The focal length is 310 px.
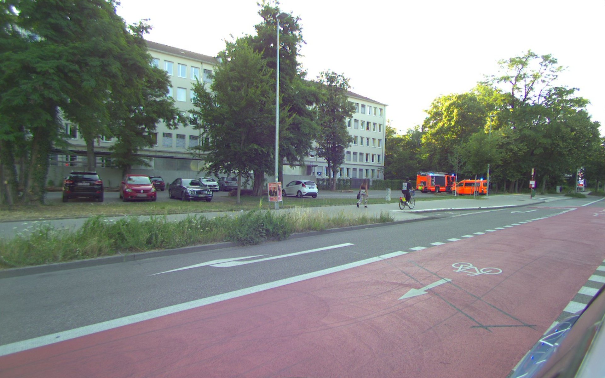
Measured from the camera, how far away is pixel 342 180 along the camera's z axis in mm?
49169

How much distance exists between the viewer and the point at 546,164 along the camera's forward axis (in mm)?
47297

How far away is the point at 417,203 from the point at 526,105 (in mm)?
38477

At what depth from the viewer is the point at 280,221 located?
29.5ft

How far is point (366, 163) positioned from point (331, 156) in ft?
76.8

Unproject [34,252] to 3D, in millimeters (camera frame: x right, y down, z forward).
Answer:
(-4861, 1196, 5771)

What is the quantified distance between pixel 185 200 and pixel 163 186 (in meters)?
13.8

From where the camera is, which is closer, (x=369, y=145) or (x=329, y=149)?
(x=329, y=149)

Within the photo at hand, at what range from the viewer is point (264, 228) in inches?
339

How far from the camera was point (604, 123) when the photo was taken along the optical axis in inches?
1669

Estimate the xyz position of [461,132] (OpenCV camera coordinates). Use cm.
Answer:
(3070, -963, 5903)

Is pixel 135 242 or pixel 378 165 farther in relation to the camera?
pixel 378 165

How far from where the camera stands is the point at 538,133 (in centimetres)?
4396

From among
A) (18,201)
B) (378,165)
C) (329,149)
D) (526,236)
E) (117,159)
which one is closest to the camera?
(526,236)

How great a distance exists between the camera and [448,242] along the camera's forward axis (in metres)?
8.18

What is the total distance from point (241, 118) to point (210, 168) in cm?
300

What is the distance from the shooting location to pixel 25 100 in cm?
1044

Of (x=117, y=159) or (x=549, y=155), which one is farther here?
(x=549, y=155)

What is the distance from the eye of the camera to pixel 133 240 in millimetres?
6559

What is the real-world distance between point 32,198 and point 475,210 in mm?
22392

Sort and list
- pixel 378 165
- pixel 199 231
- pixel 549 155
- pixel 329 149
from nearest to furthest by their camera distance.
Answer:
pixel 199 231 → pixel 329 149 → pixel 549 155 → pixel 378 165

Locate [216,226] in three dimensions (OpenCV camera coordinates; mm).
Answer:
(-2061, 1005, 7856)

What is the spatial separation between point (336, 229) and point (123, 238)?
6.07 metres
